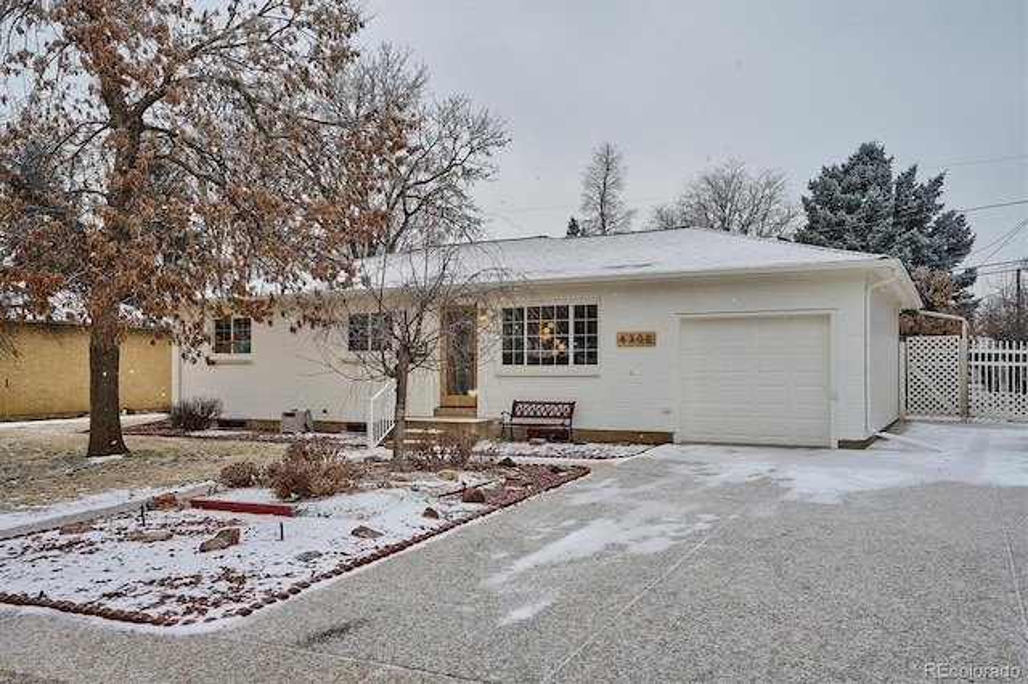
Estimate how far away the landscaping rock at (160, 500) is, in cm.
762.9
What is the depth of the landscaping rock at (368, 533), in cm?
612.1
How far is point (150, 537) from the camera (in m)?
6.160
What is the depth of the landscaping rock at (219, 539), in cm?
587.9
